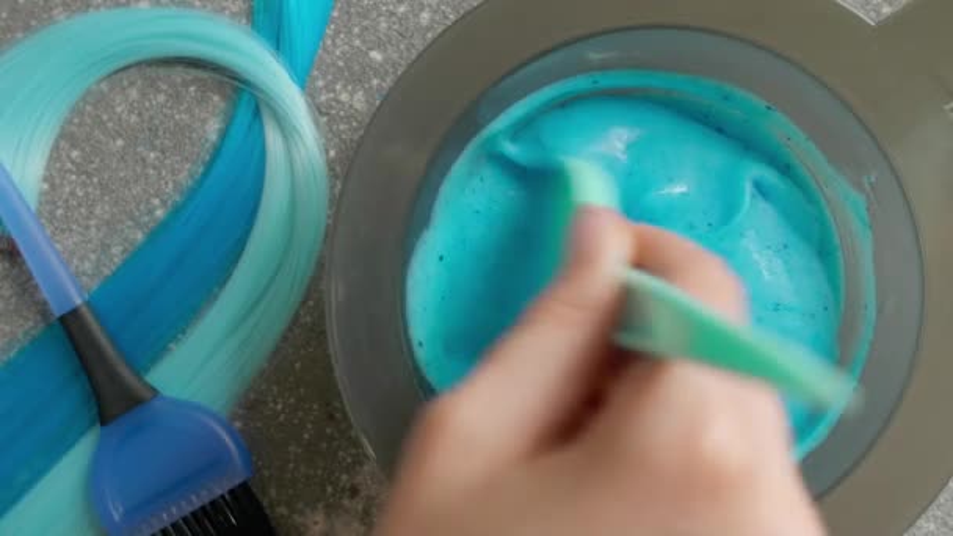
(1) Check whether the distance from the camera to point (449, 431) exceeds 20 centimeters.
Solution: Yes.
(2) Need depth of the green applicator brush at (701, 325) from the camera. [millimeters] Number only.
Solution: 356
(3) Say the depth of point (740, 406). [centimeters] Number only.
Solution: 38.8
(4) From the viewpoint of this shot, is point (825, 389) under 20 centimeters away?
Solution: No.
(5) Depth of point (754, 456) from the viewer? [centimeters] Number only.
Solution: 38.1
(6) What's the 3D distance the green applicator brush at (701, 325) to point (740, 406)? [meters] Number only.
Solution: 0.042
